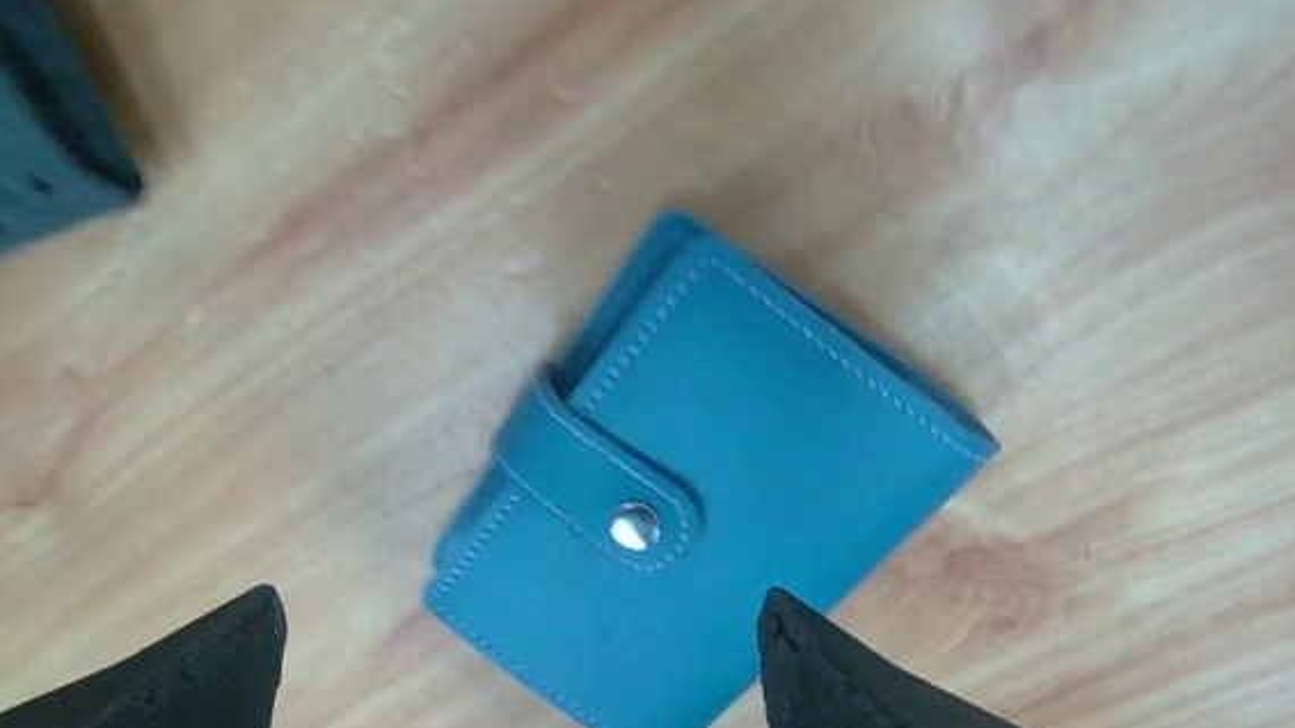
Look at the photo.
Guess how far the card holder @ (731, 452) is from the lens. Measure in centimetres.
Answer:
I'd say 18.5 centimeters.
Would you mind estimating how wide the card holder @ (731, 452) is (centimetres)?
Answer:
I'd say 7.5 centimeters.
